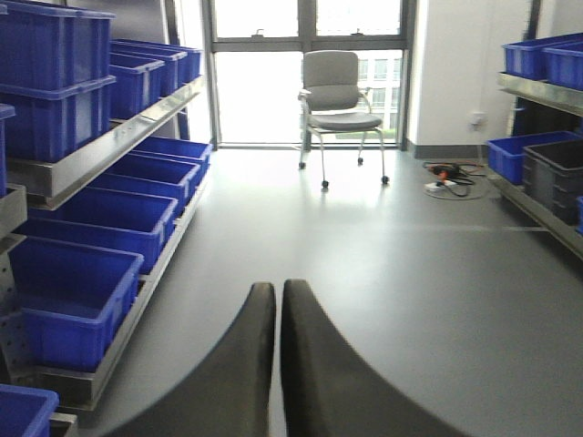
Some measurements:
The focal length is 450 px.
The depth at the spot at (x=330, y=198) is 2.82m.
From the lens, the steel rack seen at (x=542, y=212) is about 2.11m away.
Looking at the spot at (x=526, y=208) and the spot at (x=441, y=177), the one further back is the spot at (x=441, y=177).
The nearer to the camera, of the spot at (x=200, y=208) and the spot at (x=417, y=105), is the spot at (x=200, y=208).
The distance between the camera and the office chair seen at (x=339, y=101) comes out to 3.36m.
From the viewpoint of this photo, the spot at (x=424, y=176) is 3.14m away.
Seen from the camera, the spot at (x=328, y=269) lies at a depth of 2.04m.
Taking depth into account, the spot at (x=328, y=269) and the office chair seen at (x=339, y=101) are 1.70m apart.
